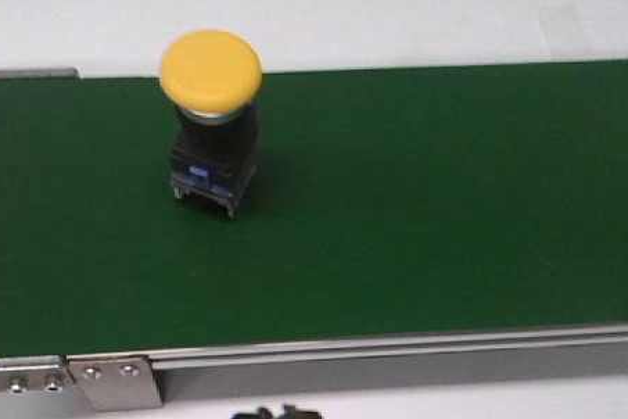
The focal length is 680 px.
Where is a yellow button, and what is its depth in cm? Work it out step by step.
Position in the image: (210, 75)
Endpoints: (161, 72), (261, 72)
Size in the image = 261 - 161 = 100 px
Physical size ~ 3.7 cm
Depth = focal length * physical size / size in the image = 680 * 3.7 / 100 = 25.2 cm
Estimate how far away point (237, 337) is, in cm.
28.8
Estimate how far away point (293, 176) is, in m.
0.324
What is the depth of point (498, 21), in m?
0.467
